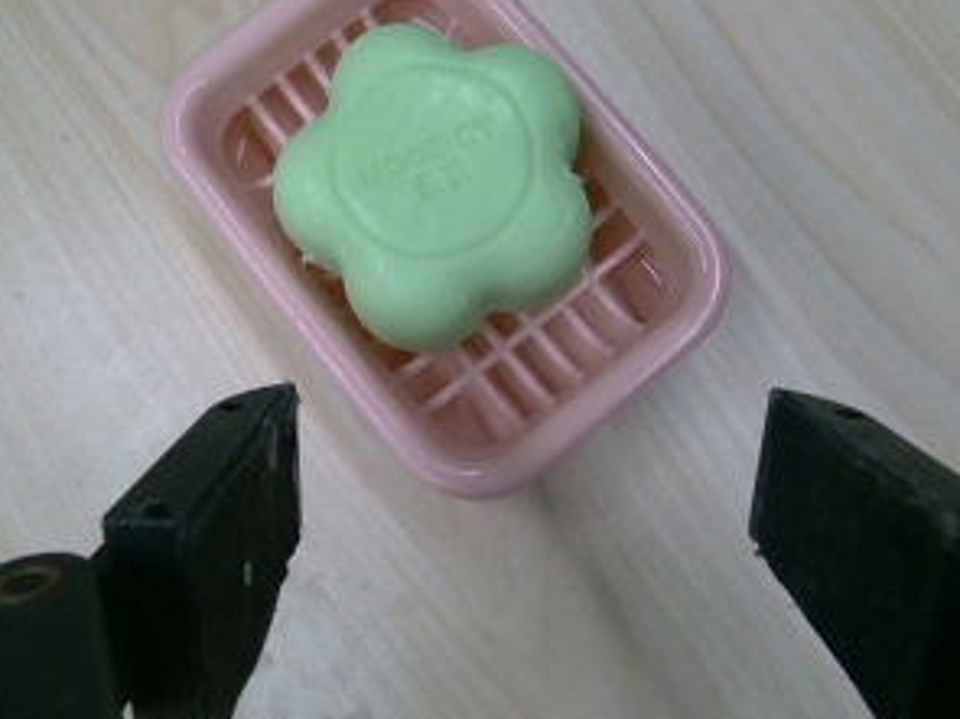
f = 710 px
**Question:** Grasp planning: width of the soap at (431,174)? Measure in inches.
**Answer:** Approximately 2.3 inches

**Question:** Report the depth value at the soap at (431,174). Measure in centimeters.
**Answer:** Approximately 13.5 centimeters

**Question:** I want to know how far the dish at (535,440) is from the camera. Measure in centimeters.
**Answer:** Approximately 14.9 centimeters

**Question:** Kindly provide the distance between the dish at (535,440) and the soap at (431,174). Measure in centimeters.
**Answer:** Approximately 5.8 centimeters

